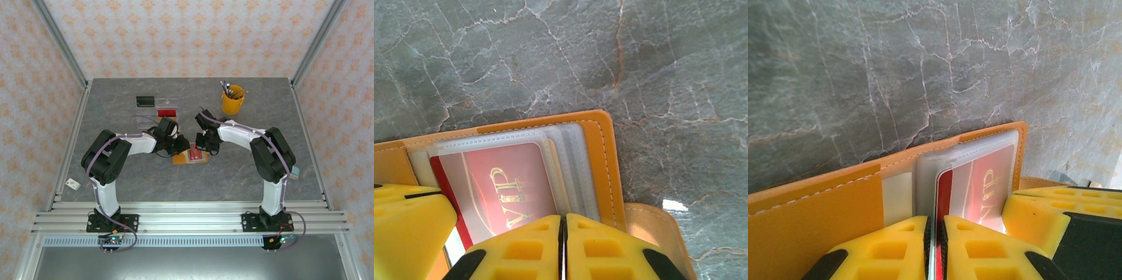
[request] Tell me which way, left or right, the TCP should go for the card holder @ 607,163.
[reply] Right.
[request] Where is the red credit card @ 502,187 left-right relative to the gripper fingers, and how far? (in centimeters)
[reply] Left: 2.6 centimetres.
